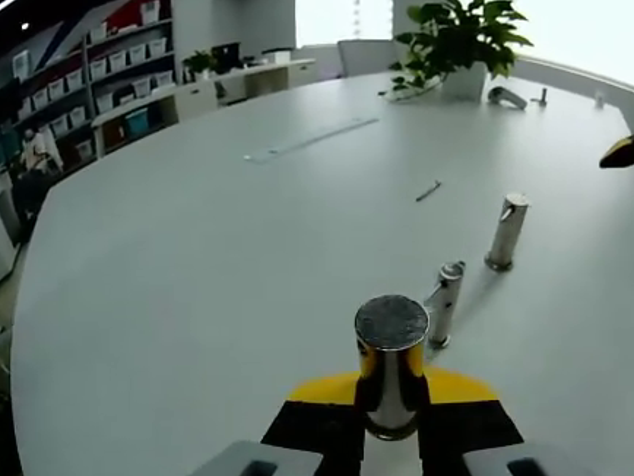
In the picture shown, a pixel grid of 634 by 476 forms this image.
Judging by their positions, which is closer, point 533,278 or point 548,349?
point 548,349

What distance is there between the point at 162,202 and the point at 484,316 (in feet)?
1.38

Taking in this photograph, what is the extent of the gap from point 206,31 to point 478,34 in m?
5.08

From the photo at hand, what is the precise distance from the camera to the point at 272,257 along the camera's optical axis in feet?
0.92

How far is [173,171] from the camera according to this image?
1.660ft

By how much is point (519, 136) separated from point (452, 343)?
530 mm

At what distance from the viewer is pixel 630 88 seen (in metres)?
1.14

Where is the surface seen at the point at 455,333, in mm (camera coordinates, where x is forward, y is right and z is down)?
(186, 90, 65)

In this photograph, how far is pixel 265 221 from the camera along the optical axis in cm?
33.1

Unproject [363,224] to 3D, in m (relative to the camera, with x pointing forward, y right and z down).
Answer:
(0.304, 0.045, -0.014)

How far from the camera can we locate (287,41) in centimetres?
392.5

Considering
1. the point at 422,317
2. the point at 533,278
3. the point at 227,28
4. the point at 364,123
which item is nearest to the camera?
the point at 422,317

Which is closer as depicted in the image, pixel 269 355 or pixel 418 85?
pixel 269 355

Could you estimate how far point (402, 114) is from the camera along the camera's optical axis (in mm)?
644

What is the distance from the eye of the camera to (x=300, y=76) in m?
3.01

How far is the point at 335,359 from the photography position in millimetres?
186

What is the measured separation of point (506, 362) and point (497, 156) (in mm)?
372

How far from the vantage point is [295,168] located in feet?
1.43

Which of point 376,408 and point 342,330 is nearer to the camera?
point 376,408

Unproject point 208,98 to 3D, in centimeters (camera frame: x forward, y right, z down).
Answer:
(253.8, -105.7, -124.8)

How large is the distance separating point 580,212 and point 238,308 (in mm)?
387

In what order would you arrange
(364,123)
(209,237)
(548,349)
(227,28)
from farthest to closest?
(227,28) → (364,123) → (209,237) → (548,349)

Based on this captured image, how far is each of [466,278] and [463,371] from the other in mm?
87
